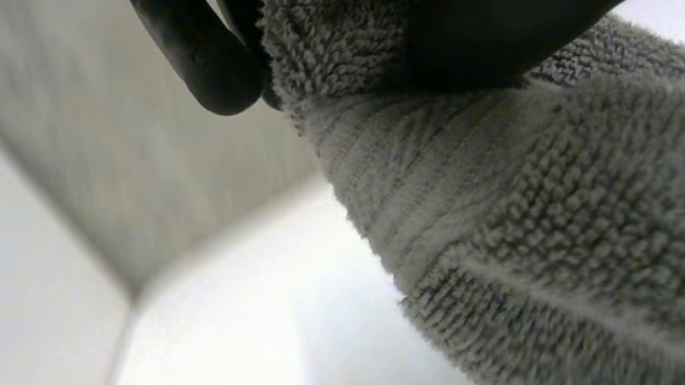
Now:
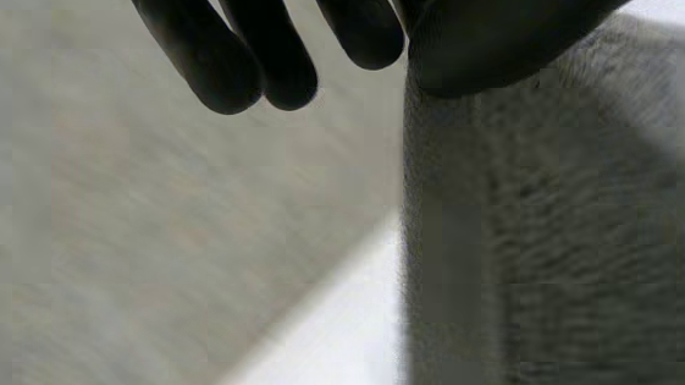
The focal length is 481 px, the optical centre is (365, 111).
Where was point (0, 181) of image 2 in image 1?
[97, 25]
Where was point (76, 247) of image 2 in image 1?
[151, 95]
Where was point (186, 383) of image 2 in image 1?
[221, 227]
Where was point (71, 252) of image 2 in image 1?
[146, 98]
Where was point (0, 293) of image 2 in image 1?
[85, 119]
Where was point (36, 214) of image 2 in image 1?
[122, 59]
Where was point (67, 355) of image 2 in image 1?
[131, 182]
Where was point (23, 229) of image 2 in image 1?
[111, 70]
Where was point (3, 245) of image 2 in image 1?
[92, 79]
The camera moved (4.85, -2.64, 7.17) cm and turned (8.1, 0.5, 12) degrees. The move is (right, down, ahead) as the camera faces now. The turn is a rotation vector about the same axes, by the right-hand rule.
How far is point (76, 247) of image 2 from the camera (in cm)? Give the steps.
In image 1: (151, 95)
Lens distortion: small
With the camera's turn undone = (151, 95) rotated by (-8.1, -0.5, -12) degrees = (152, 209)
Disparity in x = 152 - 76 = 76 px
Pixels from centre = 152 - 365 = -213 px
Depth = (focal length * move right - pixels from centre * move ahead) / disparity = (481 * 4.85 - (-213) * 7.17) / 76 = (2332.85 - (-1527.21)) / 76 = 3860.06 / 76 = 50.8 cm
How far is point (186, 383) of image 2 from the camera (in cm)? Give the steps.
In image 1: (221, 227)
Lens distortion: small
With the camera's turn undone = (221, 227) rotated by (-8.1, -0.5, -12) degrees = (245, 332)
Disparity in x = 245 - 186 = 59 px
Pixels from centre = 245 - 365 = -120 px
Depth = (focal length * move right - pixels from centre * move ahead) / disparity = (481 * 4.85 - (-120) * 7.17) / 59 = (2332.85 - (-860.4)) / 59 = 3193.25 / 59 = 54.1 cm
